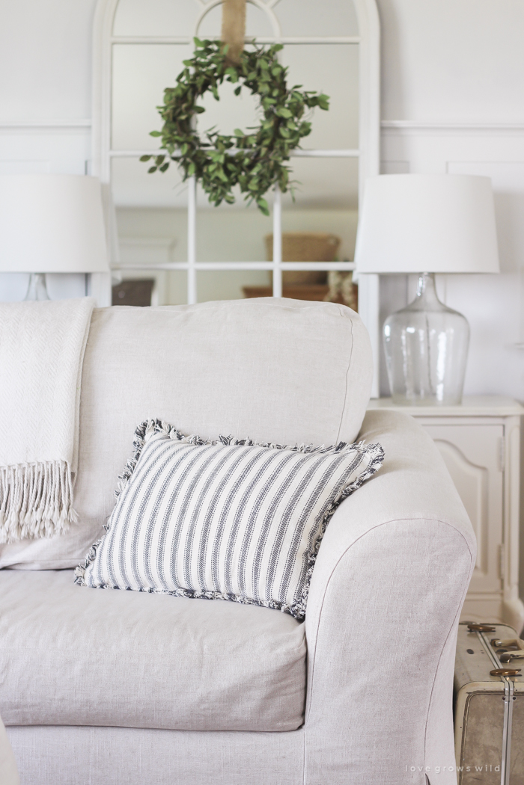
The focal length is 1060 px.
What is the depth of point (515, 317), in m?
2.909
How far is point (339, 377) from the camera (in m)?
2.075
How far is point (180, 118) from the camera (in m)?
2.835
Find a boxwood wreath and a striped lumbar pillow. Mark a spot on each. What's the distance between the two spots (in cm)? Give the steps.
Boxwood wreath: pixel (239, 148), depth ≈ 284.3 cm
Striped lumbar pillow: pixel (223, 516), depth ≈ 184.7 cm
Offset across the image ≈ 86.9 cm
Depth offset = 284.3 - 184.7 = 99.6 cm
Total distance = √(offset across the image² + depth offset²) = √(86.9² + 99.6²) = 132.2 cm
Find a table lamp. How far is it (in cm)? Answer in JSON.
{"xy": [426, 251], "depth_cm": 259.0}
